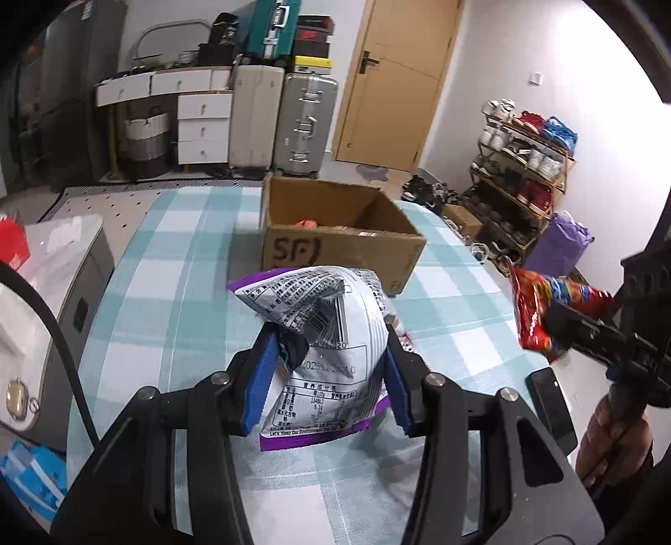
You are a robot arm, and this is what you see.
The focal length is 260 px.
camera range to the surface at (513, 159) (feet): 4.0
depth of the checked table at (176, 268) (feet): 1.1
dist the surface at (108, 232) to the checked table at (176, 268) (feet): 3.7
the surface at (331, 141)/the surface at (108, 232) farther from lens: surface at (331, 141)
